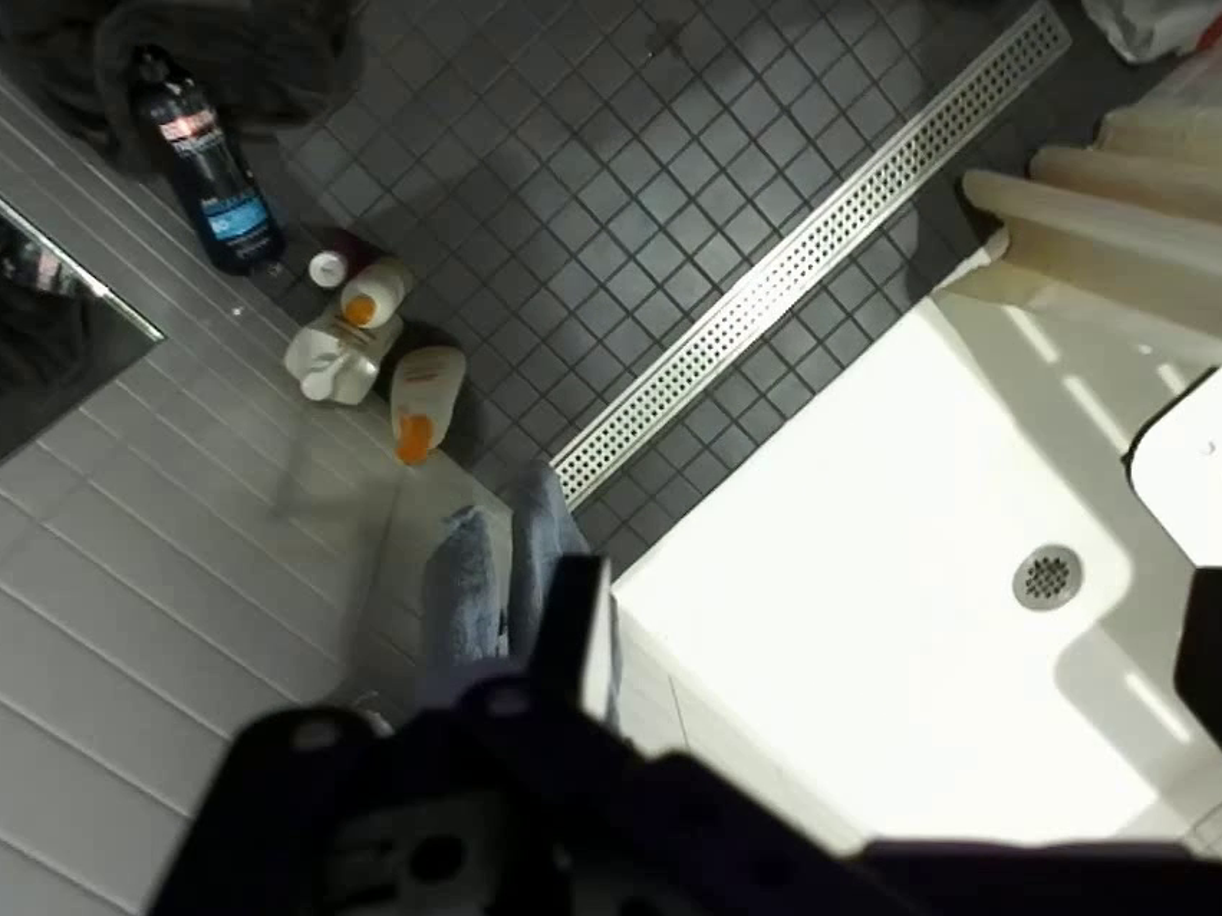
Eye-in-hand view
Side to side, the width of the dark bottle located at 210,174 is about 7cm.
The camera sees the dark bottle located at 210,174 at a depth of 104cm.
